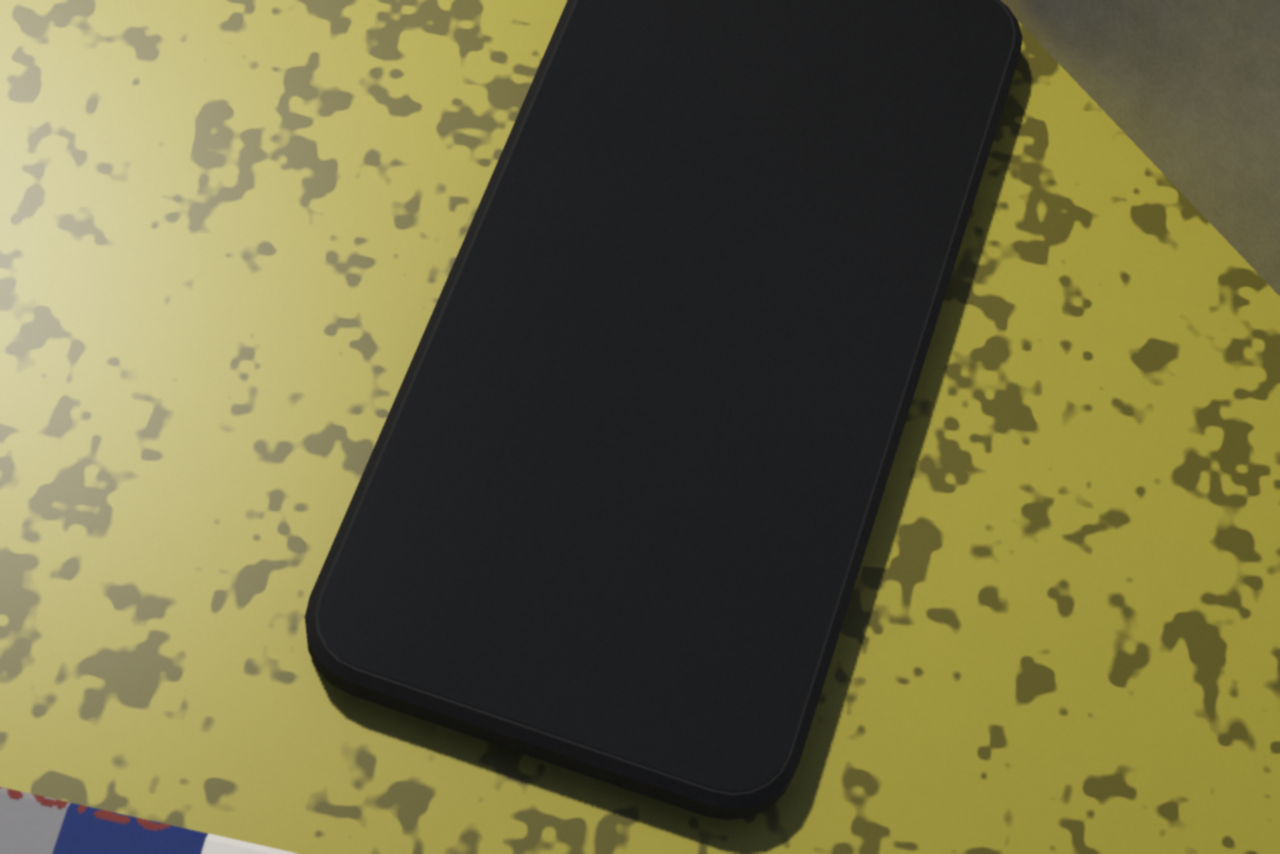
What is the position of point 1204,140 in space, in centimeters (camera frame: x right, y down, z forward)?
(9.2, -4.7, 39.2)

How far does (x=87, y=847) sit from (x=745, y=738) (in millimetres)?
129

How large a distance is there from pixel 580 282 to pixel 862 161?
0.172 feet

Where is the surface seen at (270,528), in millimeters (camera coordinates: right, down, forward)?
(-56, 15, 363)

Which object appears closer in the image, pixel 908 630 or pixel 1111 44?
pixel 908 630

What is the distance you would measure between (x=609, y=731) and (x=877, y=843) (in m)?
0.042

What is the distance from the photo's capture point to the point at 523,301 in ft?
1.230

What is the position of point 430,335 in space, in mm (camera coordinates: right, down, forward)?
(-32, -14, 371)

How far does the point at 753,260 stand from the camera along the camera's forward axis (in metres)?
0.382

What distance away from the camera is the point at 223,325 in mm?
378

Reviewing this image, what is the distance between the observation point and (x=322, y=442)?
370 mm

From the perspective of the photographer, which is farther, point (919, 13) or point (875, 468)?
point (919, 13)

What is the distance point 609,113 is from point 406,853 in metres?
0.126

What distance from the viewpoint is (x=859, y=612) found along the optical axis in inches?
14.35

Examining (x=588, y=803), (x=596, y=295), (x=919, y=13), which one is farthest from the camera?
(x=919, y=13)

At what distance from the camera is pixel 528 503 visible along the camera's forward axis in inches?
14.13

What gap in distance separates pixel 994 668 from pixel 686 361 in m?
0.066

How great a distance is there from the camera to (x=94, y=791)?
1.120 ft

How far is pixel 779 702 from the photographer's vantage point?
1.141 feet

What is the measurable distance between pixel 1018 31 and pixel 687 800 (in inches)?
5.87

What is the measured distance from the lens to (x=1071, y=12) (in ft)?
1.327

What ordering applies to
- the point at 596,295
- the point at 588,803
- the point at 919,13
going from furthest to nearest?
the point at 919,13 > the point at 596,295 > the point at 588,803
